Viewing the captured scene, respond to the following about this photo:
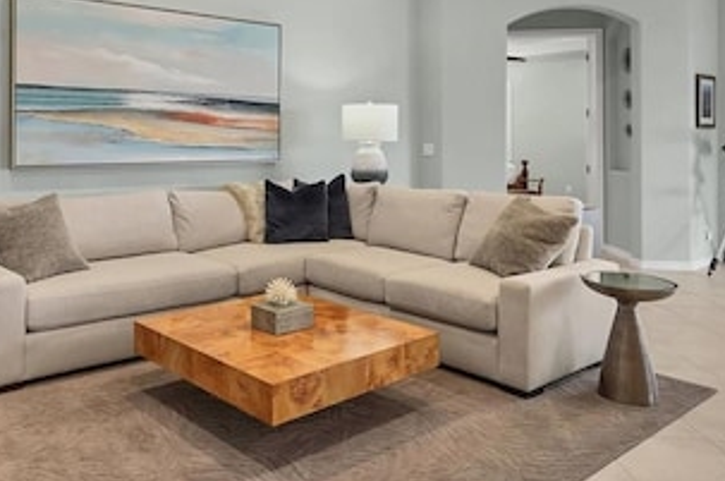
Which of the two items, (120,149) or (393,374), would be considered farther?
(120,149)

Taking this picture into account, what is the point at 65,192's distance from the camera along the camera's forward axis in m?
4.04

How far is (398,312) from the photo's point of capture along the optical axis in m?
3.95

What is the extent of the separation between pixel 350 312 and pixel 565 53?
28.8ft

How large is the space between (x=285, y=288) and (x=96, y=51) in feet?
7.22

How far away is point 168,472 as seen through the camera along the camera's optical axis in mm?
2462

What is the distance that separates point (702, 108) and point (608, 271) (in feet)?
13.5

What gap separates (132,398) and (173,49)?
8.32 ft

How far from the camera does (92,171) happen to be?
4.19m

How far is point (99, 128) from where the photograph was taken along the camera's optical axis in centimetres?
411

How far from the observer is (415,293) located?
3801 millimetres

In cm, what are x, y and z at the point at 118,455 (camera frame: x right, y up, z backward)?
(-94, -82, -254)

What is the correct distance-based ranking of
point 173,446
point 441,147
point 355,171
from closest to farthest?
point 173,446
point 355,171
point 441,147

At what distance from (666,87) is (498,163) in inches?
65.5

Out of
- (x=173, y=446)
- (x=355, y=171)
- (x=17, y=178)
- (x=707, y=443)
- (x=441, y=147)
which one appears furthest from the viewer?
(x=441, y=147)

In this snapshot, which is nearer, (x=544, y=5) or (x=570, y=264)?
(x=570, y=264)

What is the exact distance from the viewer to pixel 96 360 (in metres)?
3.32

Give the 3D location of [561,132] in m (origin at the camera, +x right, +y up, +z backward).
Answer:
(2.94, 1.73, -11.13)

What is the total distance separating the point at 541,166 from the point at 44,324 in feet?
31.3

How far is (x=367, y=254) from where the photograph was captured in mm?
4460

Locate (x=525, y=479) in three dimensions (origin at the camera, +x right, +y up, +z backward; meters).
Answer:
(0.54, -0.84, -2.72)

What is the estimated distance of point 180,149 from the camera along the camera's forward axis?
465 centimetres

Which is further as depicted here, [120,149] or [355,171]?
[355,171]
